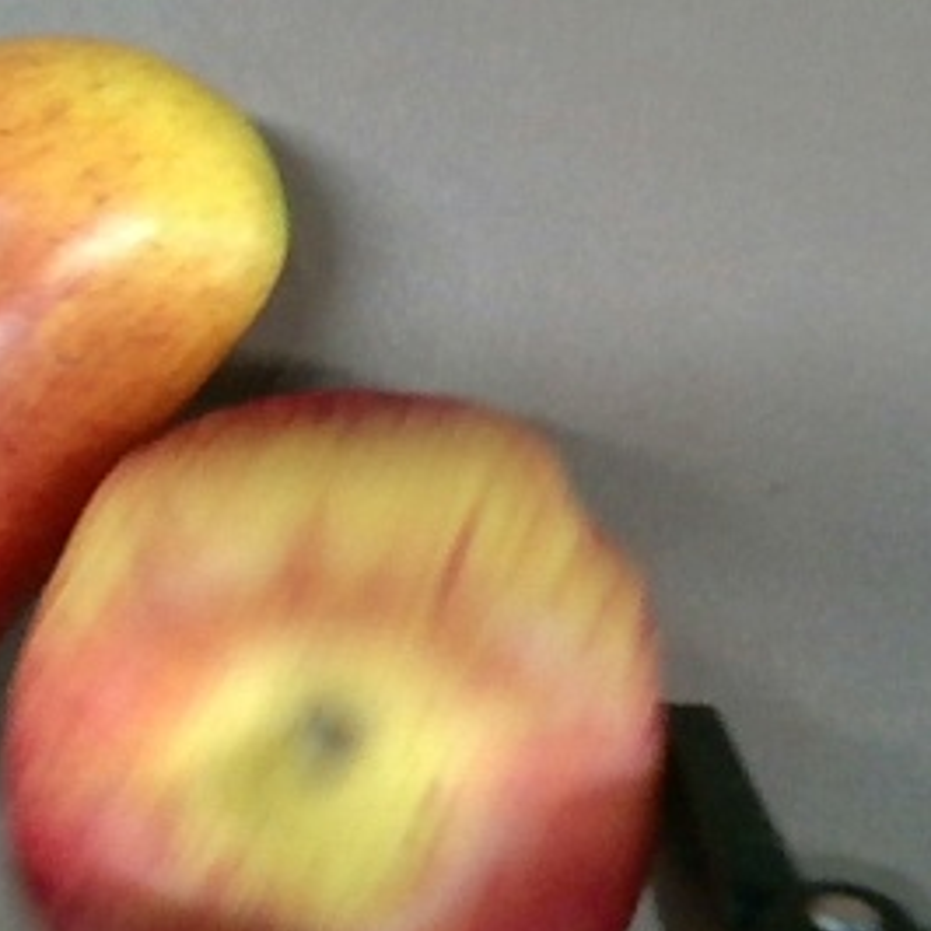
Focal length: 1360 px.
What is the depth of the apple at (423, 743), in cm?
12.8
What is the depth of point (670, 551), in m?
0.187
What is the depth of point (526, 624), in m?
0.124
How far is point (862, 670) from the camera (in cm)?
18.4
